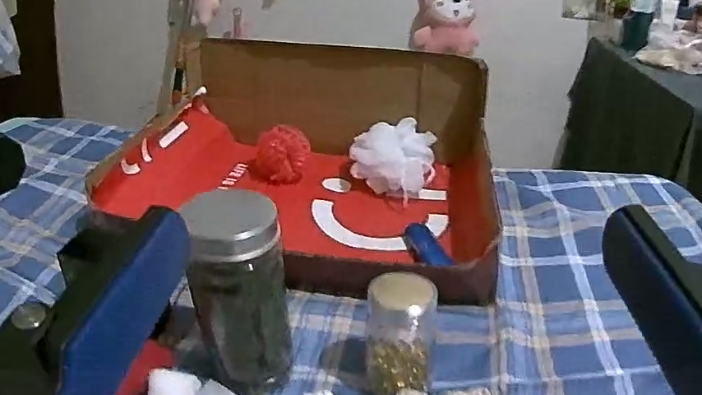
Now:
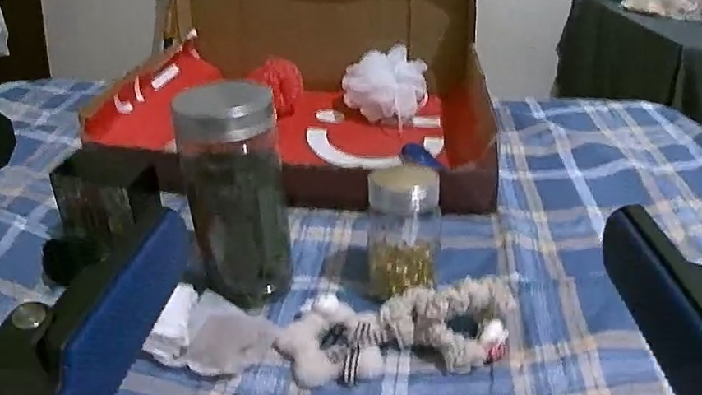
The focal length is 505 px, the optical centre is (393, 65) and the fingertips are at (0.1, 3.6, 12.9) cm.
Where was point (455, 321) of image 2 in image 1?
out of view
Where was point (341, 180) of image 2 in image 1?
[343, 268]
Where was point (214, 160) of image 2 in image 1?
[217, 274]
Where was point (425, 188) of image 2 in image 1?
[422, 305]
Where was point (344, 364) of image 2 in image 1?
out of view
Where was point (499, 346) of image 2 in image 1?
out of view
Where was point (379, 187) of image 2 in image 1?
[378, 302]
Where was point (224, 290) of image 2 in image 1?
[226, 378]
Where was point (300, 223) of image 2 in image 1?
[301, 310]
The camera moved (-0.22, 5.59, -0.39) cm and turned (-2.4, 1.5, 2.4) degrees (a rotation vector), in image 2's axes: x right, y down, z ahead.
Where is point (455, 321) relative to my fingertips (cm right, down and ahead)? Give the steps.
Same point in image 1: out of view, so can't triangulate
Depth: about 27.0 cm
Right of the camera: about 3.6 cm
Down from the camera: about 15.2 cm
Offset = (right, down, depth) - fingertips = (3.6, 15.2, 27.0) - (0.1, 3.6, 12.9) = (3.5, 11.6, 14.1) cm
Between the fingers? no
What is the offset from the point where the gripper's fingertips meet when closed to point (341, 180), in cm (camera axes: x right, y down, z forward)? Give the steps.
Same point in image 1: (343, 268)
Lens distortion: too large to triangulate
Depth: about 36.7 cm
Right of the camera: about -3.9 cm
Down from the camera: about 8.6 cm
Offset = (right, down, depth) - fingertips = (-3.9, 8.6, 36.7) - (0.1, 3.6, 12.9) = (-4.0, 5.0, 23.8) cm
Between the fingers? no
